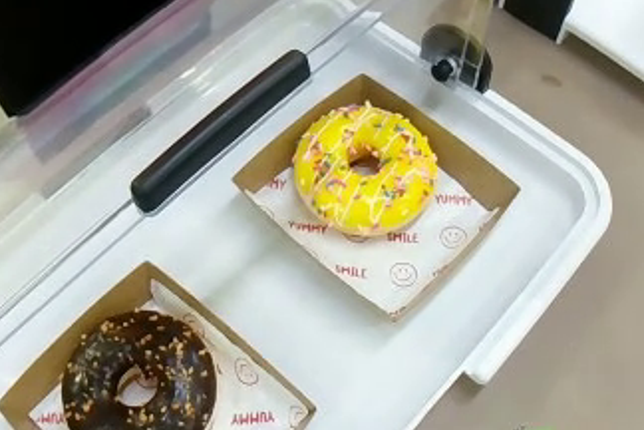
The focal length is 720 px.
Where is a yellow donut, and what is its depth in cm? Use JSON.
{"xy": [366, 206], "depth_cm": 45.0}
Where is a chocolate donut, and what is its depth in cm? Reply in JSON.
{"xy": [146, 341], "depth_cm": 40.9}
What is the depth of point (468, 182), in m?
0.479
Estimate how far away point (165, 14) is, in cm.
34.3
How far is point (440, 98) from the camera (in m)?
0.511
